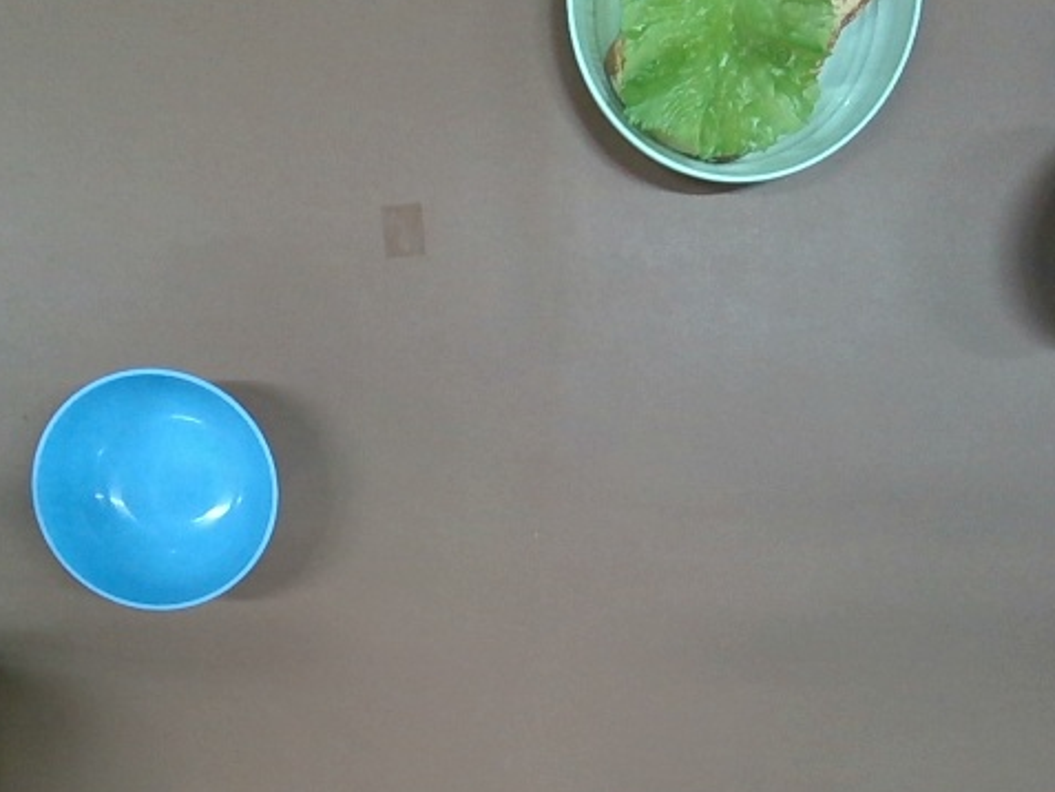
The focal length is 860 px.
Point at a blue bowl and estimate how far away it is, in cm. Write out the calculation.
Location: (158, 490)
Edges: (32, 490), (277, 490)
Size in pixels = 277 - 32 = 245 px
Physical size: about 13.6 cm
Distance from the camera = focal length * physical size / size in pixels = 860 * 13.6 / 245 = 47.7 cm
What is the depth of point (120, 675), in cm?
54.7
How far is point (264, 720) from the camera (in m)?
0.554
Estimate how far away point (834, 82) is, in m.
0.491
